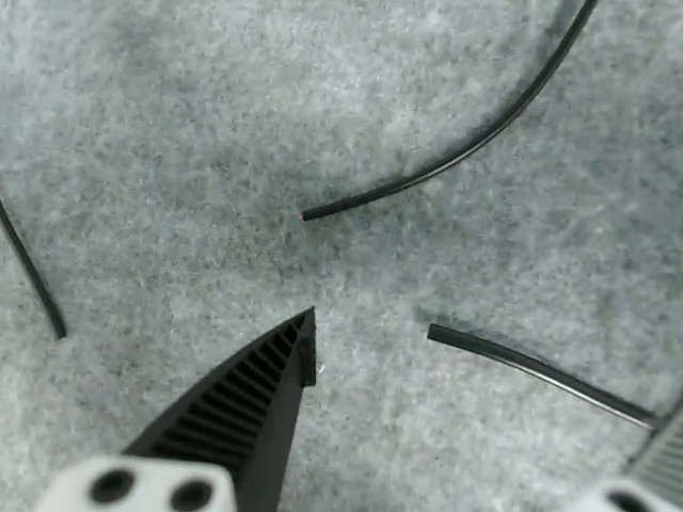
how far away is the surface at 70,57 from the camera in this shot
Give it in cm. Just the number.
17.8
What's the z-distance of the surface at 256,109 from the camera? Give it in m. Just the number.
0.166
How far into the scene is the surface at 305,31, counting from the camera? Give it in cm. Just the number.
16.2
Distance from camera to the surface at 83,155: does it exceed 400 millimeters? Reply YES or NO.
NO.
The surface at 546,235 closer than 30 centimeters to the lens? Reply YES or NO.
YES.
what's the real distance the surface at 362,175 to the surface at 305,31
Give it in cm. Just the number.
5.2
